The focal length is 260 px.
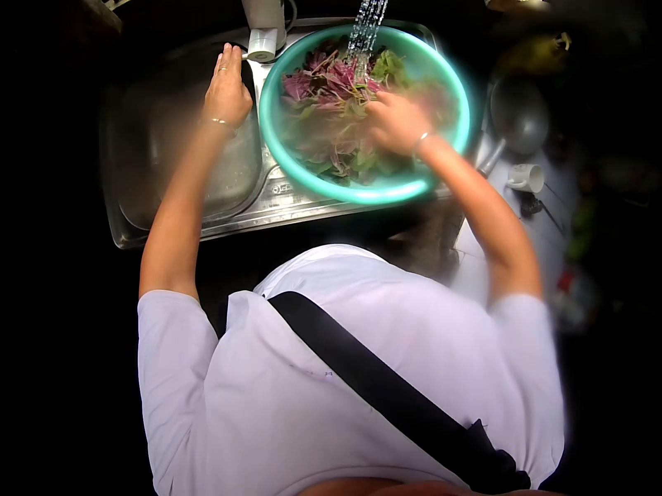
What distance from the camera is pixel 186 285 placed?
0.867 feet

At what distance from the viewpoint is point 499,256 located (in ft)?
0.887

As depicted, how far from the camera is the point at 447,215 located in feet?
1.951

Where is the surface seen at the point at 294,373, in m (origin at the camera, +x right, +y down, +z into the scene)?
(-0.025, 0.083, 0.154)

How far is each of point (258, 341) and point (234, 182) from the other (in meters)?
0.488

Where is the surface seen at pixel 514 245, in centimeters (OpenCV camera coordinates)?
(23.0, -0.2, 26.1)

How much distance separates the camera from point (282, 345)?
178mm

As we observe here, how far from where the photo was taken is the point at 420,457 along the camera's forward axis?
10.7 cm

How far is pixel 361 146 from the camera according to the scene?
40.7cm

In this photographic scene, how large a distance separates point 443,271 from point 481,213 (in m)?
0.323

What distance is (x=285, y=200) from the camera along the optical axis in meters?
0.439

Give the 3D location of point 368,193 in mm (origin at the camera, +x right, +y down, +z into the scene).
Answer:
(56, -82, 375)

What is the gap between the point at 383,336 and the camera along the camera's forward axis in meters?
0.183

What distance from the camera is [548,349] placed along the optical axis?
15.8 centimetres

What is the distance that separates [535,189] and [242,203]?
66.5 cm

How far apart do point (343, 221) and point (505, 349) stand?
3.938ft

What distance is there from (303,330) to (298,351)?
19 millimetres
